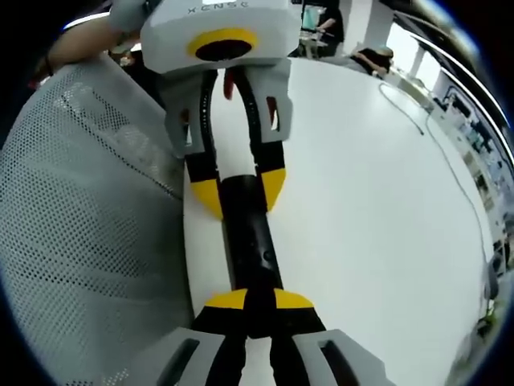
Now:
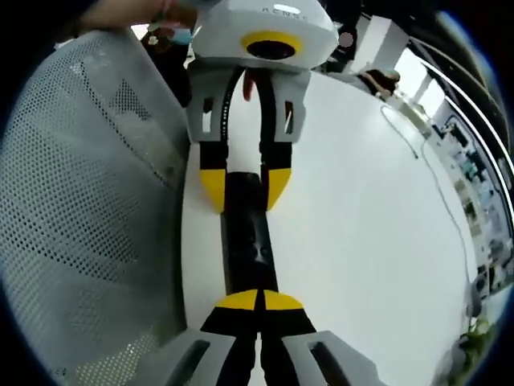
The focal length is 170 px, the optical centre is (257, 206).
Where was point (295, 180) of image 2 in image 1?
[294, 177]
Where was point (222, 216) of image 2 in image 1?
[222, 223]
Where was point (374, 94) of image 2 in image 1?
[371, 73]
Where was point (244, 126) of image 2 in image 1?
[237, 127]
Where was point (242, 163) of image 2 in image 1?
[238, 165]
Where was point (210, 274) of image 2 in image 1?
[217, 282]
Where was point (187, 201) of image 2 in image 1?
[187, 212]
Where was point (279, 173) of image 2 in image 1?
[273, 174]
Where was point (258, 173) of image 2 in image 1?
[254, 174]
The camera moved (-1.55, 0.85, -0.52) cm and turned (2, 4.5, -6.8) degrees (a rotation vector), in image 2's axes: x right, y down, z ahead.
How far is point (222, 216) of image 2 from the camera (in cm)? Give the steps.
In image 1: (222, 223)
Lens distortion: small
Corrected for the turn = (222, 223) rotated by (-2, -4.5, 6.8) degrees = (206, 224)
Shift in x = 206 - 222 = -16 px
Pixels from centre = 206 - 257 = -51 px
Depth = (focal length * move right - pixels from centre * move ahead) / shift = (170 * (-1.55) - (-51) * (-0.52)) / (-16) = (-263.5 - 26.52) / (-16) = -290.02 / (-16) = 18.1 cm
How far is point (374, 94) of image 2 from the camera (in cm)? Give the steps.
In image 1: (371, 73)
Lens distortion: too large to triangulate
Depth by eye ~ 108.1 cm
